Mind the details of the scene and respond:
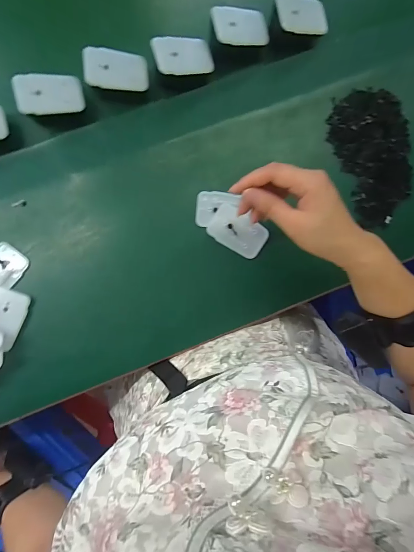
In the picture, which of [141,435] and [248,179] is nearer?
[141,435]

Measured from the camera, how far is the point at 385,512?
15.5 cm

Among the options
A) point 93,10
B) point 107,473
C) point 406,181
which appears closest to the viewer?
point 107,473

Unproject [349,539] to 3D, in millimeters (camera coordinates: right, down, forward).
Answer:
(70, 130, 151)

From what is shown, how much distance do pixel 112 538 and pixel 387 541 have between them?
0.499 ft

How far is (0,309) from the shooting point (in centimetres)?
35.5

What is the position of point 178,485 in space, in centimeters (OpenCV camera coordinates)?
(-1.9, 13.5, 19.8)

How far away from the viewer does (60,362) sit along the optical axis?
0.387m

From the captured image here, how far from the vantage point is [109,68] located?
0.349 metres

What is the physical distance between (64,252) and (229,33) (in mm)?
322

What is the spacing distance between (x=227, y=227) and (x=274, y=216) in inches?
3.80

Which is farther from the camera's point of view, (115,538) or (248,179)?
(248,179)

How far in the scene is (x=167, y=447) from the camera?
0.215 meters

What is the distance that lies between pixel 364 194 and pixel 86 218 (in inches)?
13.74

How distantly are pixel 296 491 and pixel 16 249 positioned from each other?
1.216ft

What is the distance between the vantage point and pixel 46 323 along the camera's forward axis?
0.376 meters

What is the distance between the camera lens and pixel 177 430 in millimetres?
222

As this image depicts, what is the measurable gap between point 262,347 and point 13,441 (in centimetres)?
37.6

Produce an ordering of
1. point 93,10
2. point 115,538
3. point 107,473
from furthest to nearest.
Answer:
point 93,10
point 107,473
point 115,538

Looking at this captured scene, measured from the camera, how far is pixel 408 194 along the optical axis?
15.38 inches

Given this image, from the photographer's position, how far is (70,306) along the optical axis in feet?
1.271

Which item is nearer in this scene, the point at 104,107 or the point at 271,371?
the point at 271,371

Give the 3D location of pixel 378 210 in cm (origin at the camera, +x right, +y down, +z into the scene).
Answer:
(21.6, -8.2, 38.8)
